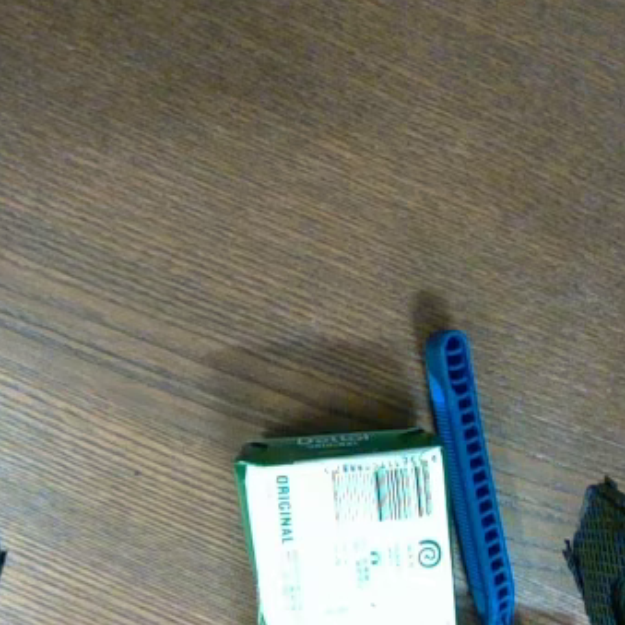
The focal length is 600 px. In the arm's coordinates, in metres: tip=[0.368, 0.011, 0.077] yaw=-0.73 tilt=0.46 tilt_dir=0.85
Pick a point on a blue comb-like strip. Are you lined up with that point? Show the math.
Blue comb-like strip: pixel (447, 347)
Going straight down, the gripper lands at: (288, 420)
Gap right in the image ≈ 0.046 m
Gap up in the image ≈ 0.024 m
Image right, in the arm's axes = (cos(yaw), sin(yaw)) = (cos(-0.73), sin(-0.73)) = (0.745, -0.667)
Image up, in the arm's axes = (-sin(yaw), cos(yaw)) = (0.667, 0.745)
Move = gap right · image right + gap up · image up = 0.046 · (0.745, -0.667) + 0.024 · (0.667, 0.745) = (0.050, -0.013) m
New position = tip + move = (0.368, 0.011) + (0.050, -0.013) = (0.418, -0.002) m
Distance to move = √(0.050² + (-0.013)²) = 0.052 m
Lined up (within 0.02 m)? 0.052 ≥ 0.02, so no
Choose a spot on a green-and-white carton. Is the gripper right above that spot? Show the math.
Green-and-white carton: pixel (345, 509)
Going straight down, the gripper lands at: (288, 420)
Gap right in the image ≈ 0.015 m
Gap up in the image ≈ -0.017 m
Image right, in the arm's axes = (cos(yaw), sin(yaw)) = (cos(-0.73), sin(-0.73)) = (0.745, -0.667)
Image up, in the arm's axes = (-sin(yaw), cos(yaw)) = (0.667, 0.745)
Move = gap right · image right + gap up · image up = 0.015 · (0.745, -0.667) + (-0.017) · (0.667, 0.745) = (0.000, -0.023) m
New position = tip + move = (0.368, 0.011) + (0.000, -0.023) = (0.368, -0.012) m
Distance to move = √(0.000² + (-0.023)²) = 0.023 m
Lined up (within 0.02 m)? 0.023 ≥ 0.02, so no
